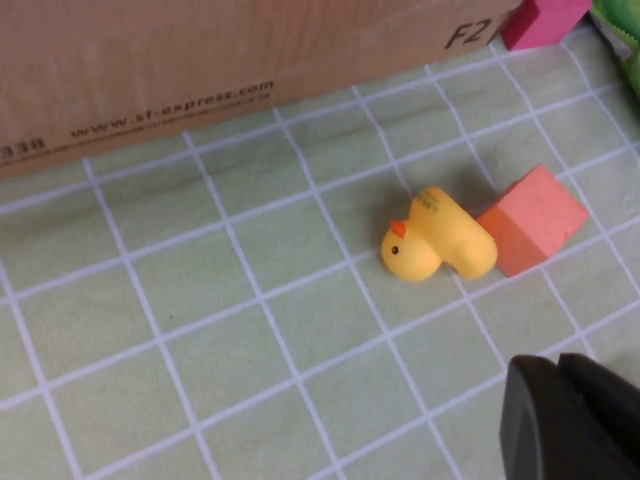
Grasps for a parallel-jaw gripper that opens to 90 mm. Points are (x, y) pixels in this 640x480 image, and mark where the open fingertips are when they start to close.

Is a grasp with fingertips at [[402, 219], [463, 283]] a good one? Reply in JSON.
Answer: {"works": false, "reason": "too_narrow"}

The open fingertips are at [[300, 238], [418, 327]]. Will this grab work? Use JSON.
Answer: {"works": false, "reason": "misses"}

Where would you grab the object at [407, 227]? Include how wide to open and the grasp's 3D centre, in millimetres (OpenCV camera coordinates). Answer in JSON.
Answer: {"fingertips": [[412, 322], [439, 180]], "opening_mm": 81, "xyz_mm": [55, -1, 302]}

